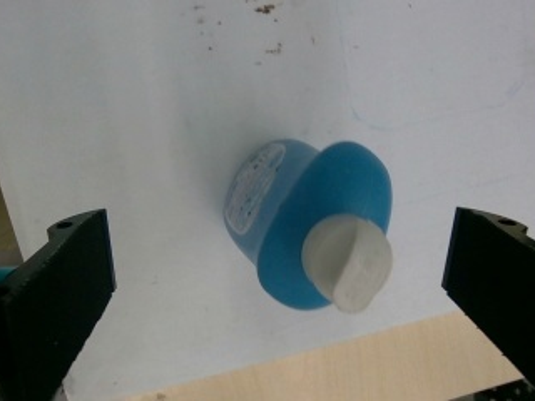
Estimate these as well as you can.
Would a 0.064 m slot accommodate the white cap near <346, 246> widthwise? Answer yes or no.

yes

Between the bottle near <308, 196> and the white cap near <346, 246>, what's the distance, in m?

0.033 m

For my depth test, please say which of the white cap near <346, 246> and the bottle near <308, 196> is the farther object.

the bottle

